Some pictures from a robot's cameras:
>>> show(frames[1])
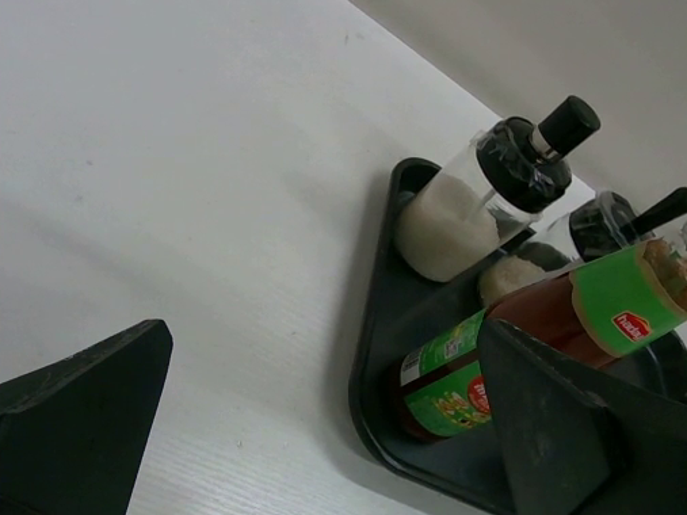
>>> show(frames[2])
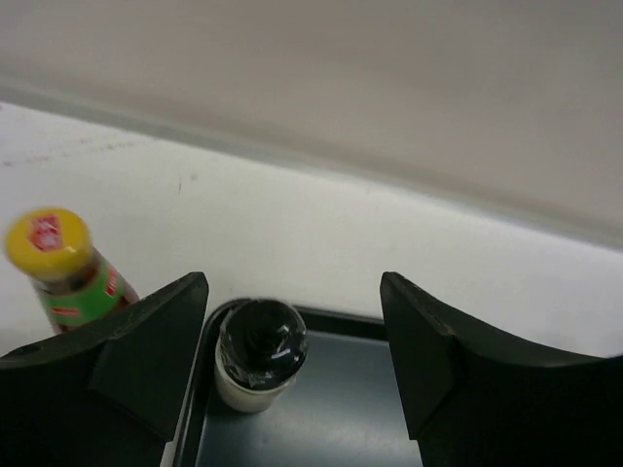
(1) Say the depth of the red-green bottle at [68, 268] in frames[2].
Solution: 171 millimeters.
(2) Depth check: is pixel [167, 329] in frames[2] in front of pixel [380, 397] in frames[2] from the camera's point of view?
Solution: Yep.
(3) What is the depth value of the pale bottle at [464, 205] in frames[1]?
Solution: 324 millimeters.
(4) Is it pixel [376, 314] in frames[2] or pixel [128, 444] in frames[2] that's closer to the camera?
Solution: Pixel [128, 444] in frames[2].
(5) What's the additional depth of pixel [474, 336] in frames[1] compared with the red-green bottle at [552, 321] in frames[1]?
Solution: 35 millimeters.
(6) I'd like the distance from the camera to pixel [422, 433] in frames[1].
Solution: 290 millimeters.
